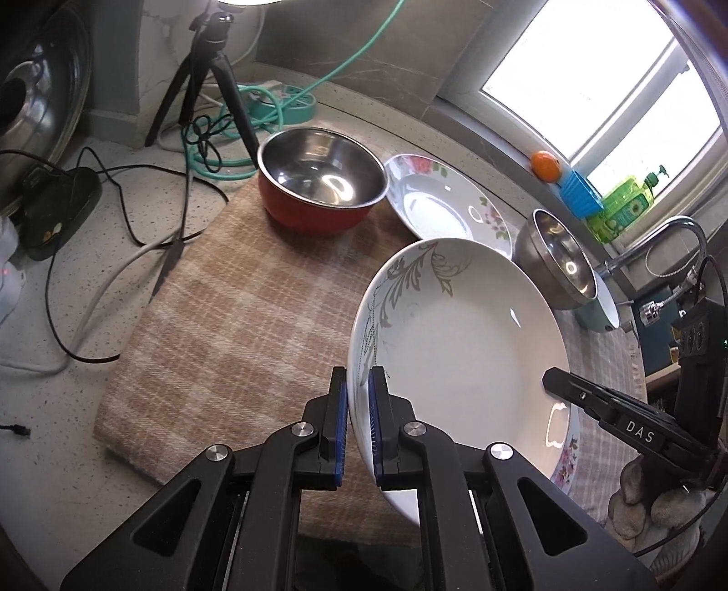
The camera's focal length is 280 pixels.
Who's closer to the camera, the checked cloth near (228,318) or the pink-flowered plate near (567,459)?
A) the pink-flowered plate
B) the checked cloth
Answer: B
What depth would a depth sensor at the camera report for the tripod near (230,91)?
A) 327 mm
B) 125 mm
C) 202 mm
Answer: C
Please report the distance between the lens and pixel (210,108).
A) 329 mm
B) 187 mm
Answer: A
